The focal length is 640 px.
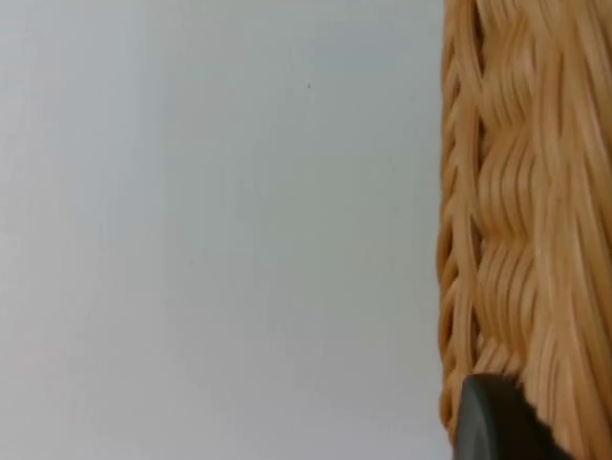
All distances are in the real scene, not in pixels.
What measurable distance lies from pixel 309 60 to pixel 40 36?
0.291 ft

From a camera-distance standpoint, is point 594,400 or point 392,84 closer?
point 594,400

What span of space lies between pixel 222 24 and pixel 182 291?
0.092 m

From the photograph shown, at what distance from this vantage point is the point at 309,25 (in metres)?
0.223

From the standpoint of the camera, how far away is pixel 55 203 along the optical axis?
0.215m

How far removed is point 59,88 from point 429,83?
0.415 ft

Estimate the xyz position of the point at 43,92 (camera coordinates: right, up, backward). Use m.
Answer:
(-0.086, 0.045, -0.213)

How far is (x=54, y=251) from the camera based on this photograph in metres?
0.214

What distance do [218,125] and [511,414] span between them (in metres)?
0.150

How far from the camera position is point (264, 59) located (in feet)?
0.730

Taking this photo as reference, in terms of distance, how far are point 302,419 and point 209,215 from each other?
78 millimetres

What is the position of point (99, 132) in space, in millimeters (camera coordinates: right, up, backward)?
(-69, 33, -216)

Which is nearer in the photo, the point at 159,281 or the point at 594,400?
the point at 594,400

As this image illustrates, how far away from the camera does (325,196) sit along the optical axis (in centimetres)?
22.5

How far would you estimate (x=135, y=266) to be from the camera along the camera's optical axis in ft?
0.716

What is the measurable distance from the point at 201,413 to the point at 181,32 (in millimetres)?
130

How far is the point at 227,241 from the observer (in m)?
0.222

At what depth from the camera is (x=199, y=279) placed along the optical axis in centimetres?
22.1

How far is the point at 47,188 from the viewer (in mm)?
214

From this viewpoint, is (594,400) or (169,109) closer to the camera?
(594,400)

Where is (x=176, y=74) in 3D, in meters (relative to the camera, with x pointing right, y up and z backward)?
(-0.044, 0.053, -0.219)
